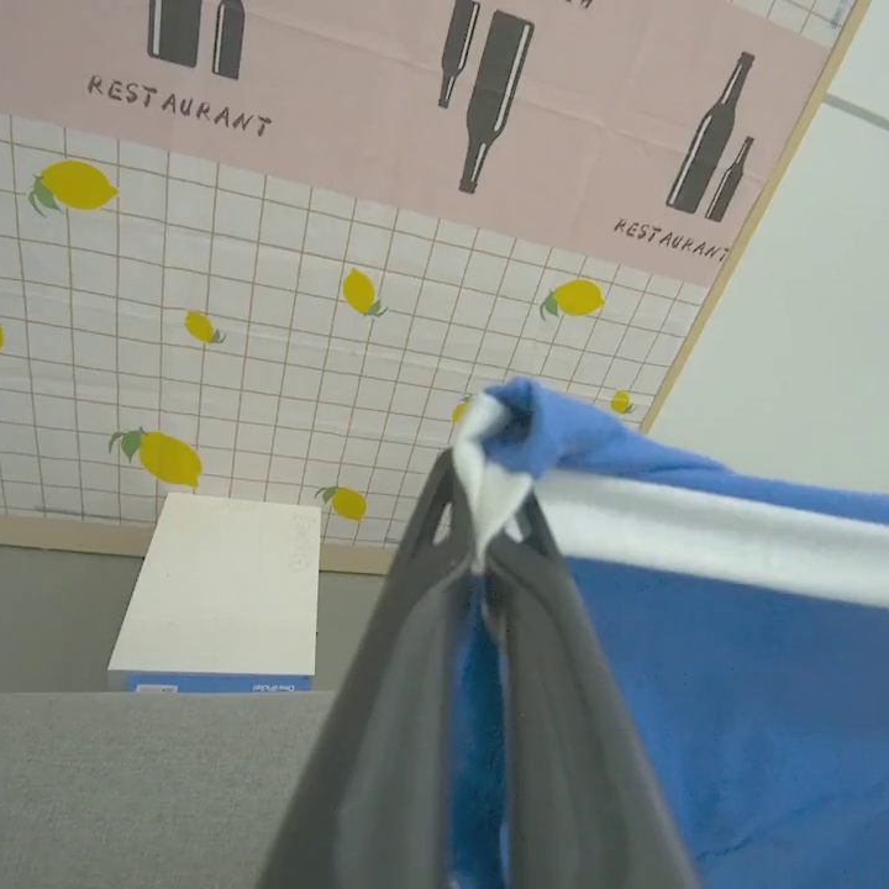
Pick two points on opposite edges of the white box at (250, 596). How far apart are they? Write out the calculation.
True size ≈ 22.3 cm
Edge pixels: (133, 591), (318, 599)
Apparent size = √((318 − 133)² + (599 − 591)²) = 185 px
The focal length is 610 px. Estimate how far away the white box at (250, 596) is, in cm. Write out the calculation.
Distance from the camera = focal length × true size / apparent size = 610 × 22.3 / 185 = 73.5 cm
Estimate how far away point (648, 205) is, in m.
0.758
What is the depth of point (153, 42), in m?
0.577
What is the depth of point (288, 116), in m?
0.634
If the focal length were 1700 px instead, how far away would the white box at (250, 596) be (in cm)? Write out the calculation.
Distance from the camera = focal length × true size / apparent size = 1700 × 22.3 / 185 = 204.9 cm
